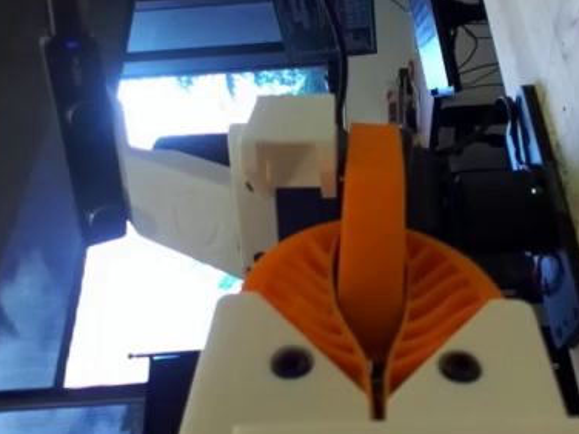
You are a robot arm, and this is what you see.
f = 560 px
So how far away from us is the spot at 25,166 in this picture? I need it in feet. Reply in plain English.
The spot at 25,166 appears at a camera distance of 10.8 feet.
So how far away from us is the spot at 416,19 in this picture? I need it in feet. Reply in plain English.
The spot at 416,19 appears at a camera distance of 3.9 feet.
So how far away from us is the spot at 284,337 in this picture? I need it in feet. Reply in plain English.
The spot at 284,337 appears at a camera distance of 0.5 feet.
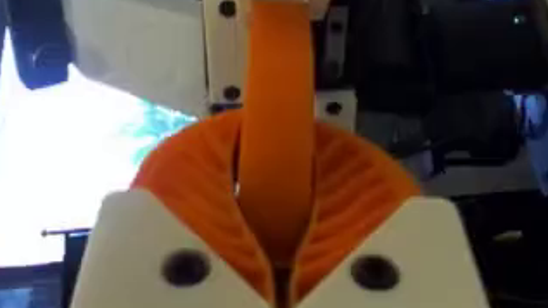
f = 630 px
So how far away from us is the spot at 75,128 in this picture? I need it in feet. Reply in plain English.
The spot at 75,128 appears at a camera distance of 9.6 feet.
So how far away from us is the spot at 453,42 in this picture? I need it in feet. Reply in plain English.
The spot at 453,42 appears at a camera distance of 1.3 feet.
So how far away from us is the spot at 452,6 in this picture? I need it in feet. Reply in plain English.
The spot at 452,6 appears at a camera distance of 1.4 feet.
